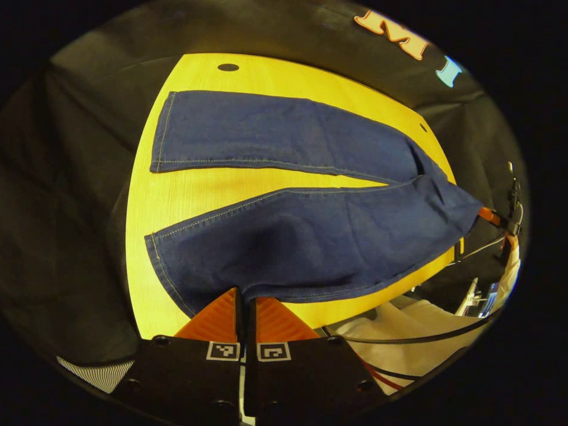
Prompt: Tell me the distance from the camera to point (293, 197). Report lengths in cm. No need to be exact. Number only.
Response: 27

Prompt: Estimate depth: point (213, 261). Report lengths in cm. No need to be exact. Number only.
Response: 20

Prompt: How far off is point (225, 129) from whoever took this picture? Report lengths in cm. No need to be exact. Number only.
Response: 25

Prompt: Give me the depth of point (365, 157). Report lengths in cm. No need to be exact. Number only.
Response: 37

Prompt: Point (305, 241): more than 11 cm from the lens or not? (yes/no)
Response: Yes.

Prompt: From this vantage point, how far off is point (387, 219)? Report lengths in cm. No need to be exact. Number only.
Response: 35

Prompt: How far off is point (147, 146) from whoever took this picture? Report lengths in cm. No need to be exact. Number only.
Response: 20

